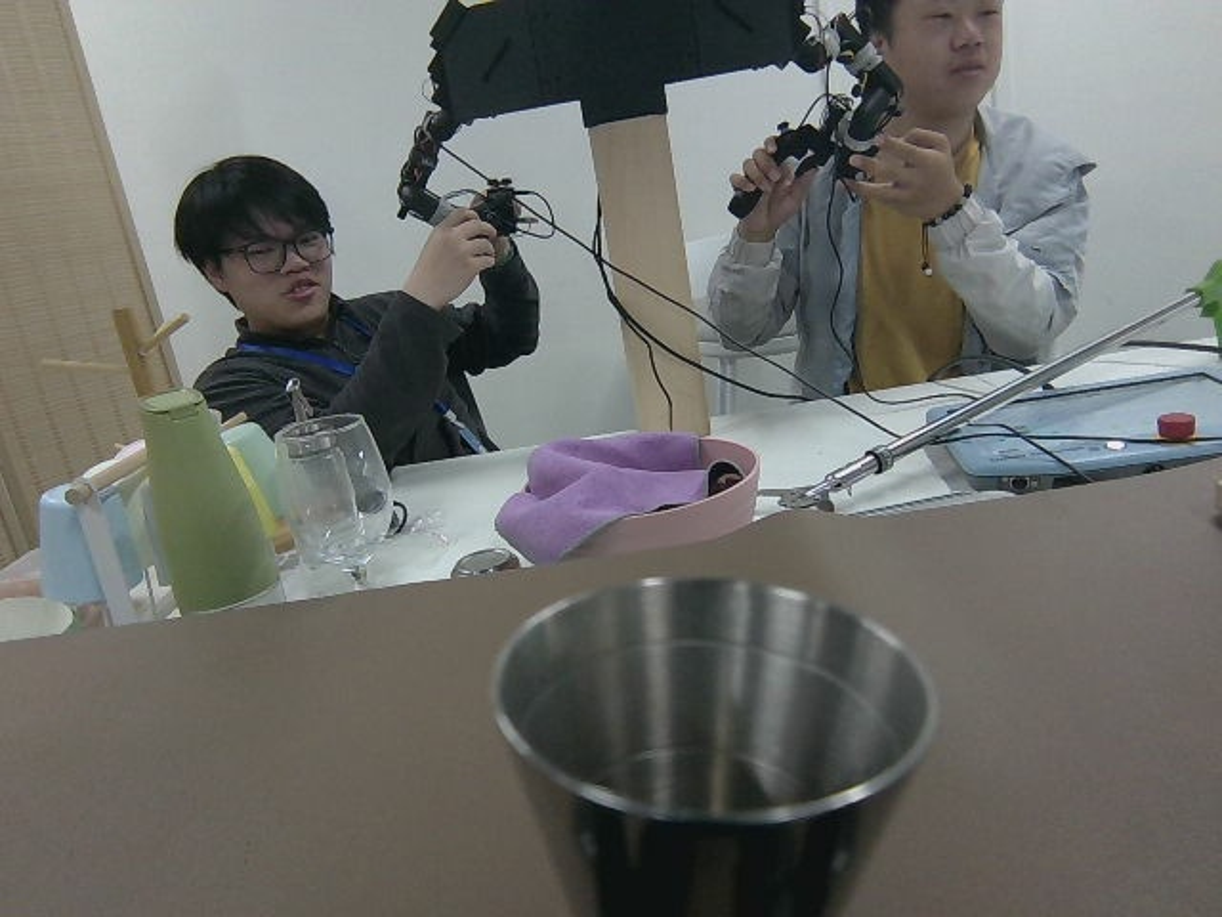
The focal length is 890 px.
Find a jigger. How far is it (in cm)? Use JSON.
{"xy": [718, 736], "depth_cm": 22.6}
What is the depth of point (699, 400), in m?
1.13
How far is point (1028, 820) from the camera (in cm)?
28.5
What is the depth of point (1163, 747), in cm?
30.6
